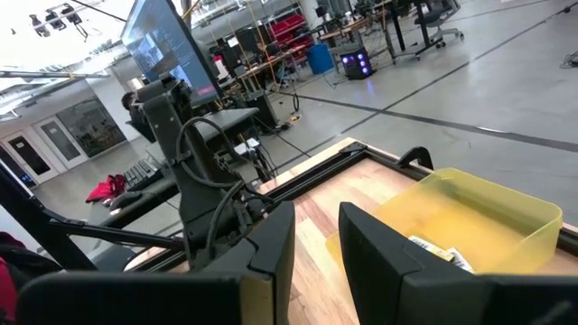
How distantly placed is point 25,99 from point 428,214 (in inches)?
233.23

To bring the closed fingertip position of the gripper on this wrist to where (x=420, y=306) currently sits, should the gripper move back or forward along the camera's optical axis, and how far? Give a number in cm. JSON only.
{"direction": "back", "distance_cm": 5.8}

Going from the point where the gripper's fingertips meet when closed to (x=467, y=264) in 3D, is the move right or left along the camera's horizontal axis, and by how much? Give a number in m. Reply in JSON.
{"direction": "right", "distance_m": 0.217}

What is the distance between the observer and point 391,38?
563.6 cm

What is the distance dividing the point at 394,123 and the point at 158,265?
9.225 ft

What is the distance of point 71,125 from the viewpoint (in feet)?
15.735

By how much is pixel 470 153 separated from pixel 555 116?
2.103 feet

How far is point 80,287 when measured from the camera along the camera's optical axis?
3.5cm

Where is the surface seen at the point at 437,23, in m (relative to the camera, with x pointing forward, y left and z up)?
(5.095, -2.599, 2.441)

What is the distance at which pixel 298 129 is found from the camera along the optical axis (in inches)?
163.52

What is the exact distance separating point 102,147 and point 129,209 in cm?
484.8

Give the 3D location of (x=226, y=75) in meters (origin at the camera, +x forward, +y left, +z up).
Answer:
(4.719, 1.014, 1.416)

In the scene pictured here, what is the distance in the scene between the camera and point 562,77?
248.5 centimetres

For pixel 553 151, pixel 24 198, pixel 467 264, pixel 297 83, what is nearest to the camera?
pixel 467 264

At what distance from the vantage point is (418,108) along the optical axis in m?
3.106

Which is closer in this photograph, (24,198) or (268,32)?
(24,198)

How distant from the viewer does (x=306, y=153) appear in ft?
10.759

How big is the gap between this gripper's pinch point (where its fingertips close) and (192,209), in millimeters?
298

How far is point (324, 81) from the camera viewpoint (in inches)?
233.35

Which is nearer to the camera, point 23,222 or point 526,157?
point 23,222

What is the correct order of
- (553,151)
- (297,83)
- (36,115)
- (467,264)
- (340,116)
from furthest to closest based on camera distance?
1. (297,83)
2. (36,115)
3. (340,116)
4. (553,151)
5. (467,264)

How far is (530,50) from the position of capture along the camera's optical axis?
3.241 m

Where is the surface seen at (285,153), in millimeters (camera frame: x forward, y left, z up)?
(3535, 40, 112)

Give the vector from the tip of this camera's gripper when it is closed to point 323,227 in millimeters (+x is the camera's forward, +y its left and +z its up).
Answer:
(499, -61, -114)

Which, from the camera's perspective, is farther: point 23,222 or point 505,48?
point 505,48

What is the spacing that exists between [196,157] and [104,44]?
5323mm

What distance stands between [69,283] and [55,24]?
5689 millimetres
